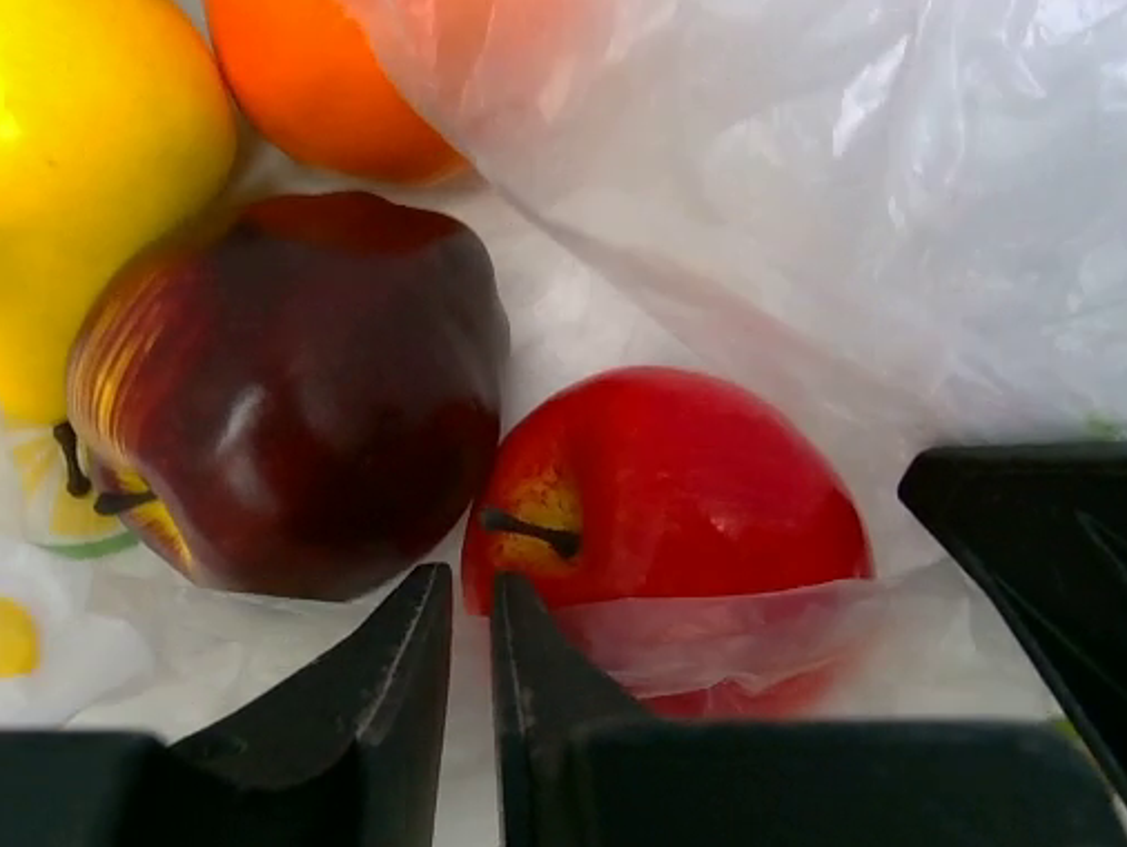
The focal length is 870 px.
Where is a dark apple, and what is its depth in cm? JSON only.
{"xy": [301, 395], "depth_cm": 14.3}
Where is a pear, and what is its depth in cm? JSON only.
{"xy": [12, 128], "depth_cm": 15.6}
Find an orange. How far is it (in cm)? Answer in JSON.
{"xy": [335, 72], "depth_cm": 17.8}
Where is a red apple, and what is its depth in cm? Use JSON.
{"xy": [680, 495], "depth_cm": 15.0}
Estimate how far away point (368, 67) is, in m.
0.178
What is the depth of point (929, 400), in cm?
21.4
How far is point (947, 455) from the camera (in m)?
0.163
